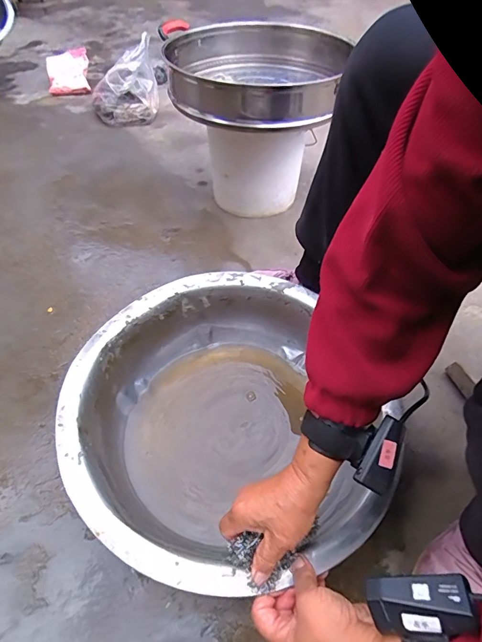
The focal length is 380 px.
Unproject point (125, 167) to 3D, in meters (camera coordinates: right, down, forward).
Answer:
(-0.347, -0.460, 1.140)

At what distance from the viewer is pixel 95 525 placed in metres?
0.411

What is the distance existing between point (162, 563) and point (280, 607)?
12.6 cm

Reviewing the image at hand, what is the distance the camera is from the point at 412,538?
1.711ft

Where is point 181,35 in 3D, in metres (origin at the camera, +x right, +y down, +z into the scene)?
(-0.131, -0.630, 0.841)

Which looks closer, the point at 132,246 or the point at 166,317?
the point at 166,317

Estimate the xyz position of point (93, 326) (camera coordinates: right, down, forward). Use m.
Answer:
(-0.286, 0.011, 0.736)

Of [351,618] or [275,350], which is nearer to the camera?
[351,618]

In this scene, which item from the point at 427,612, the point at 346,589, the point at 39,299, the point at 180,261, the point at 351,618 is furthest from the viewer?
the point at 180,261

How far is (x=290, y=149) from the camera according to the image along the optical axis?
87.2 cm

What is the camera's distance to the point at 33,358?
685mm

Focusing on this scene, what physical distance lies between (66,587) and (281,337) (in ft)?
1.520

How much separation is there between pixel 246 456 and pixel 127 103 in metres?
1.250

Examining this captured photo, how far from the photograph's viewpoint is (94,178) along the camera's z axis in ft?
3.554

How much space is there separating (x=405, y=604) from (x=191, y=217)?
0.883 metres

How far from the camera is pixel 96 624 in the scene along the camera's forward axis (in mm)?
455

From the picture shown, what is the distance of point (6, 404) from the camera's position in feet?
2.072

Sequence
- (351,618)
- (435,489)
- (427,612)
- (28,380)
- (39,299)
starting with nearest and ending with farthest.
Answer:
(427,612) → (351,618) → (435,489) → (28,380) → (39,299)

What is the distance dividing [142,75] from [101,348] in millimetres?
1096

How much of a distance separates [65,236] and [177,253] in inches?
11.14

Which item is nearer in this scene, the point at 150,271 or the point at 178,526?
the point at 178,526

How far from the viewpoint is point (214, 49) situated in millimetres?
907

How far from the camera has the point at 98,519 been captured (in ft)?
1.351
